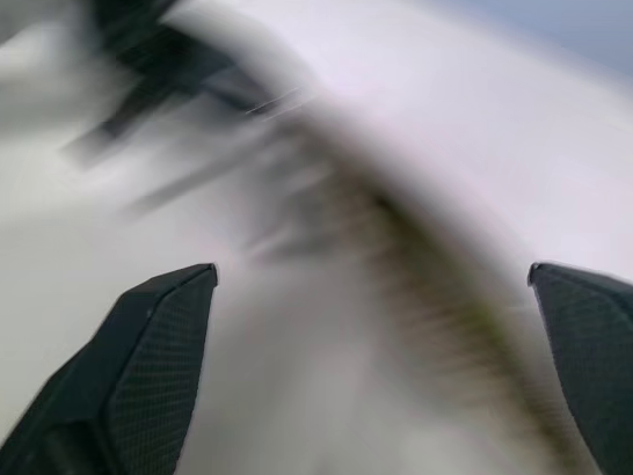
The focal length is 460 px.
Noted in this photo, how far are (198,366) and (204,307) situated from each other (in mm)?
13

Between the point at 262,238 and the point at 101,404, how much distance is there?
0.196m

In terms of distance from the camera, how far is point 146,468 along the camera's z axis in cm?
6.5

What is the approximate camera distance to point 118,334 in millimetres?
67

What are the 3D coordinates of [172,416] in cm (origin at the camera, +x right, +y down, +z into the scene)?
(-2.3, 2.9, 7.4)

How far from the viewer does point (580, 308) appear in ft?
0.262

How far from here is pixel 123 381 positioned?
0.061 m

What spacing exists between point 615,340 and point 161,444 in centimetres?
7.3

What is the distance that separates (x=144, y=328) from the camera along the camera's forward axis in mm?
68

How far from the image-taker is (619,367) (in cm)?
6.8

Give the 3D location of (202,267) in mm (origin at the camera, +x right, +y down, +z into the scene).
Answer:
(-25, 6, 100)

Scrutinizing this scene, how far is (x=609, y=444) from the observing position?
0.070 m

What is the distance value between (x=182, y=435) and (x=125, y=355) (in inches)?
0.90

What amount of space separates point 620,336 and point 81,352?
80mm

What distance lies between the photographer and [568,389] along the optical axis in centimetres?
8.3

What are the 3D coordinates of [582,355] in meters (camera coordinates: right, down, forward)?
(0.047, 0.021, 0.078)

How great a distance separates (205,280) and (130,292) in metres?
0.023

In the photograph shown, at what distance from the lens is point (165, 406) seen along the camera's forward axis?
7.2 cm
